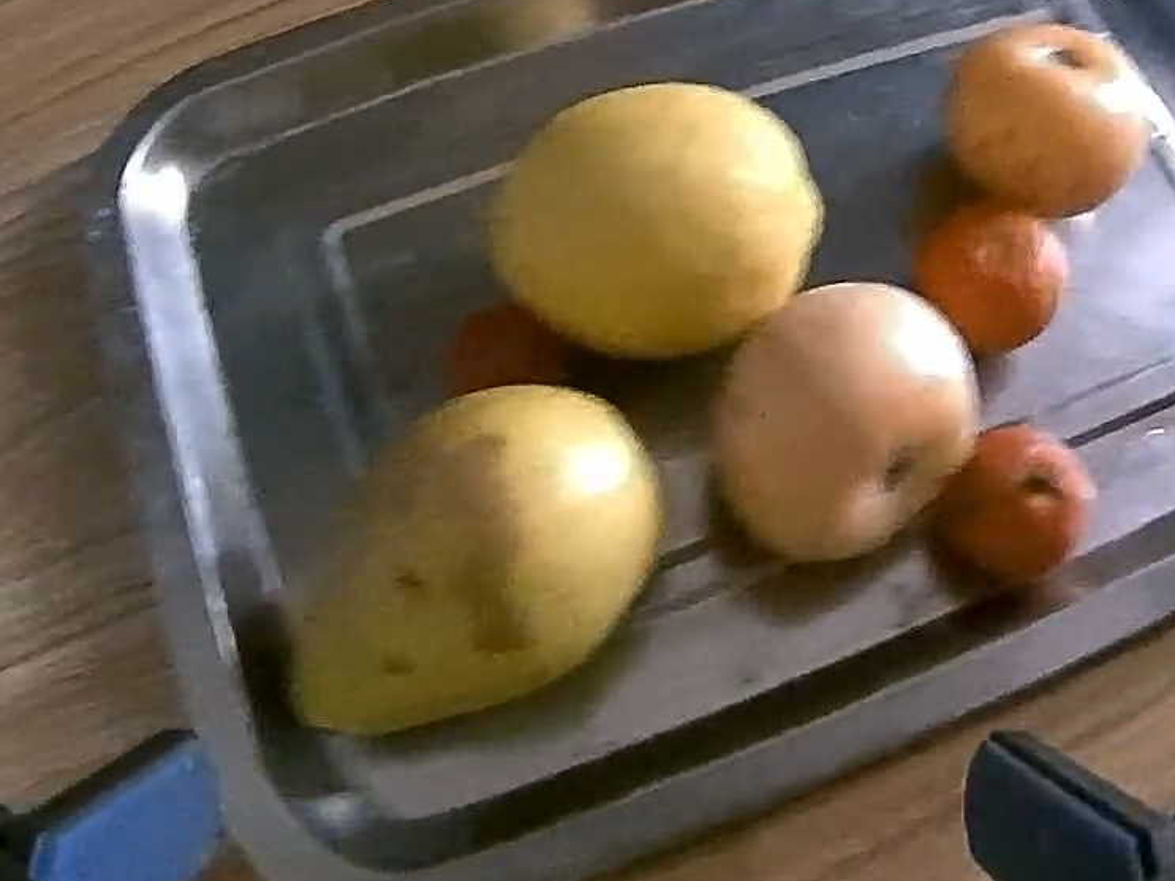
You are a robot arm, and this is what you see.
If the arm carries something sideways from the yellow pear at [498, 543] to the orange-yellow apple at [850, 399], which direction does it move across the picture, right or left?
Answer: right
Suppose I flip the picture like a mirror. Where does the yellow pear land relative to the orange-yellow apple: right or left?
Answer: right
If you convert top-origin pixel y to y-up coordinates using y' = height - y, which has the larger y', the orange-yellow apple or the yellow pear?
Answer: the orange-yellow apple
